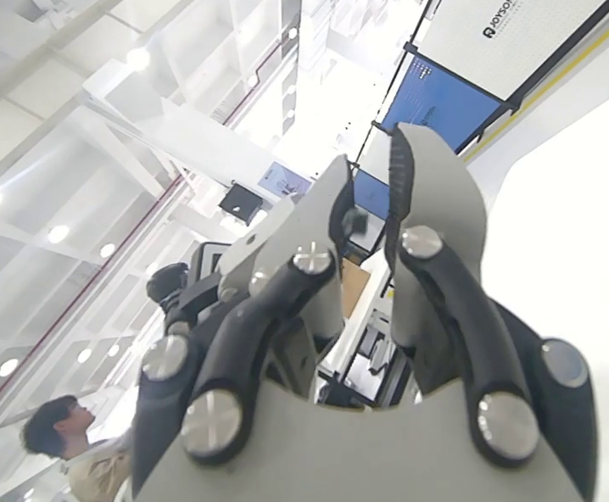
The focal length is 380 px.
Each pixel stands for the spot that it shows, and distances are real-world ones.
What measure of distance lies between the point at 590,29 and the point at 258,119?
4.636 meters

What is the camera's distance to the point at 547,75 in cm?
215.3

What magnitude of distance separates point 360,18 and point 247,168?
3.473m

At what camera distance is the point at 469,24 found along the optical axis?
2.043 m

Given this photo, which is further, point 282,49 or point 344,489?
point 282,49

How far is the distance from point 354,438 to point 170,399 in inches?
1.26

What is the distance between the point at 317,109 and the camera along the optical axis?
18.576 feet

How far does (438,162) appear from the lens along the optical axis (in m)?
0.098

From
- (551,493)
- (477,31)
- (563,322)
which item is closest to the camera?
(551,493)

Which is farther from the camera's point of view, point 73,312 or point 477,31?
point 73,312

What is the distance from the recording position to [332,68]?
5611 millimetres

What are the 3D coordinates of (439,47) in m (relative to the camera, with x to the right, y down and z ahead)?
(0.941, -1.441, 2.329)

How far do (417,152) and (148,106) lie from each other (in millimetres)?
3847

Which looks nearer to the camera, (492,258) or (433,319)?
(433,319)

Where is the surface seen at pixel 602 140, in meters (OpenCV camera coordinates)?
(0.374, -0.131, 0.390)

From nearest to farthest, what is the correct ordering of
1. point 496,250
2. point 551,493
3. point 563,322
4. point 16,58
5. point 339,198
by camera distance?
point 551,493
point 339,198
point 563,322
point 496,250
point 16,58

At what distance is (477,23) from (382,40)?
362.8cm

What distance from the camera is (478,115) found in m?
2.697

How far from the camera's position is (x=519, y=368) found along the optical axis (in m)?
0.064

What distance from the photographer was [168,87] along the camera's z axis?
4118mm

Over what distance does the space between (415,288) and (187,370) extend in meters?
0.044

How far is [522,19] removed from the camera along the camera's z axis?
71.65 inches

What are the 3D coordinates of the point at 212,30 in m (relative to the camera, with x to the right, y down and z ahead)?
(-1.038, -2.451, 4.077)
